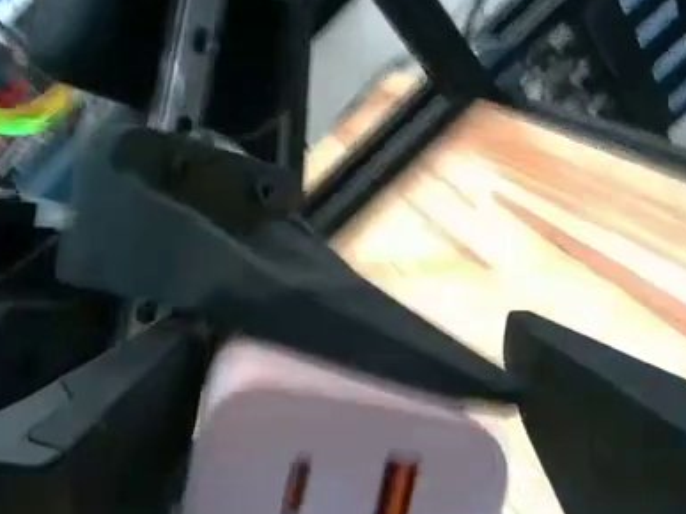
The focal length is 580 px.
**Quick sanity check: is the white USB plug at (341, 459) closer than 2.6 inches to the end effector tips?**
Yes.

